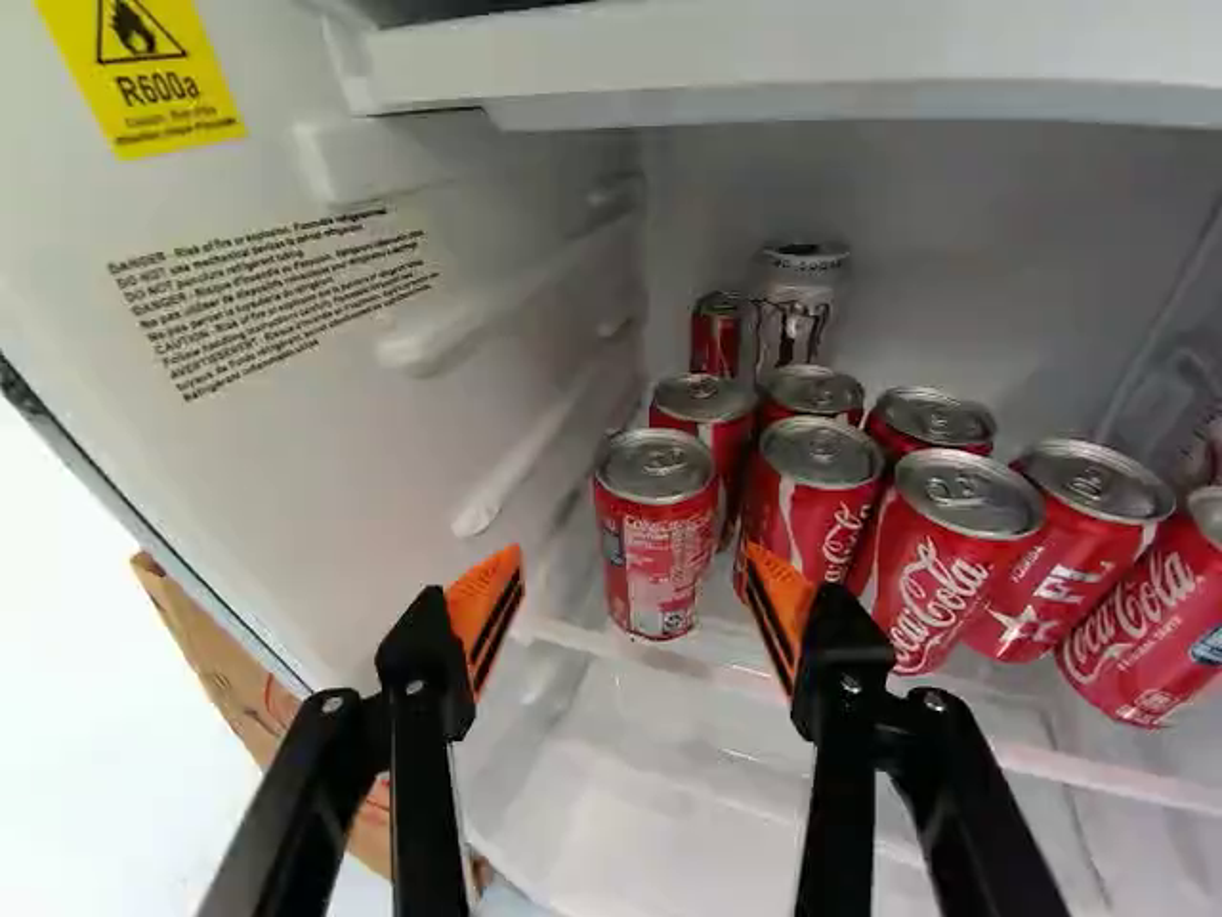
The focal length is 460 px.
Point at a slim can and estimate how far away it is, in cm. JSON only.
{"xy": [1104, 501], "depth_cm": 17.5}
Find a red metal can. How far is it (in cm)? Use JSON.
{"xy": [957, 520], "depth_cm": 17.1}
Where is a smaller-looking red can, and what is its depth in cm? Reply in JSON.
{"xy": [816, 469], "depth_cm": 19.5}
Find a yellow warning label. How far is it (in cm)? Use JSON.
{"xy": [142, 62], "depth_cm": 8.0}
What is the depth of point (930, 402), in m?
0.23
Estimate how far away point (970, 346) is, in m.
0.34
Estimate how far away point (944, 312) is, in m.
0.33
